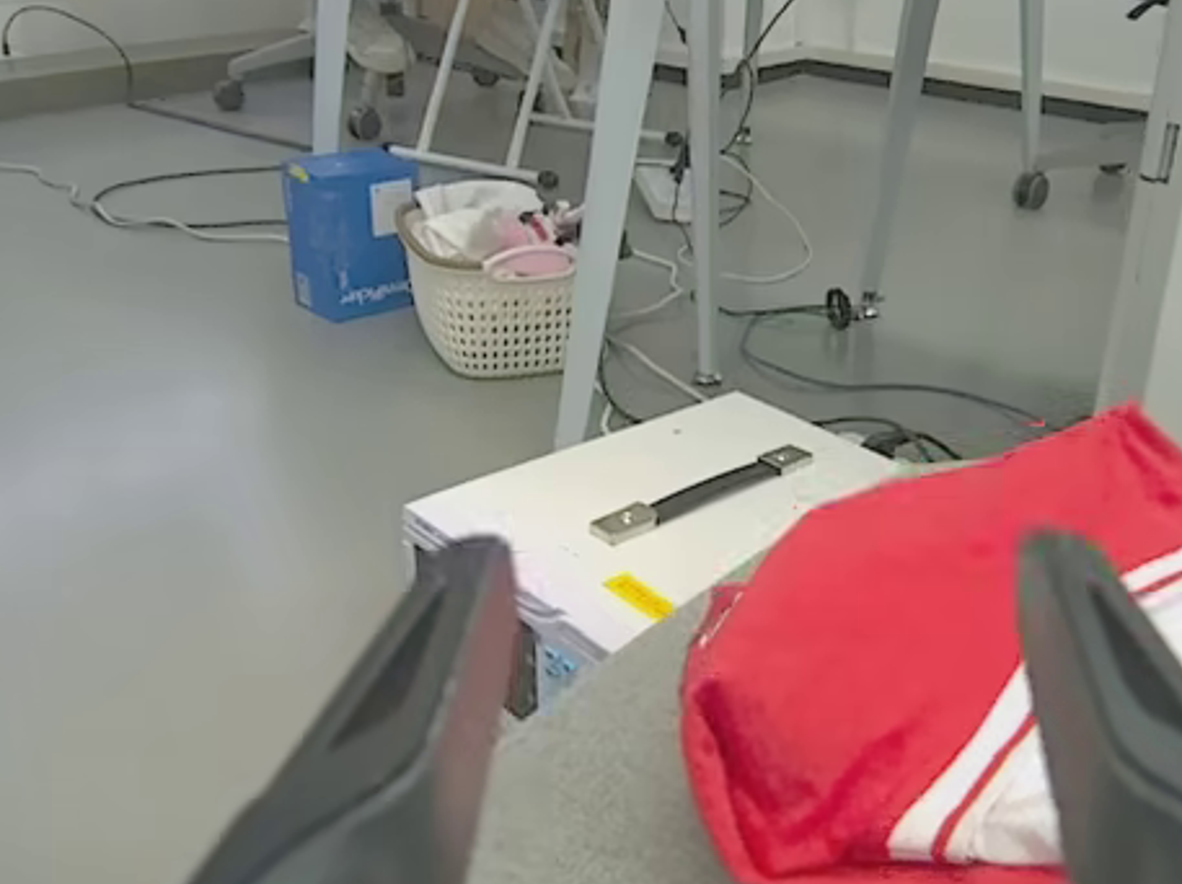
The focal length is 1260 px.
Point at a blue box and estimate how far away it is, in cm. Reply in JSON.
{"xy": [353, 280], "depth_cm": 162.0}
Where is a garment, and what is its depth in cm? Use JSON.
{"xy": [857, 714], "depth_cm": 30.9}
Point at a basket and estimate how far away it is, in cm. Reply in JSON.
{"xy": [500, 319], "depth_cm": 143.3}
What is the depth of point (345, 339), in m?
1.608
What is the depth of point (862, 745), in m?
0.304
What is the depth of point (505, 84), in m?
2.683
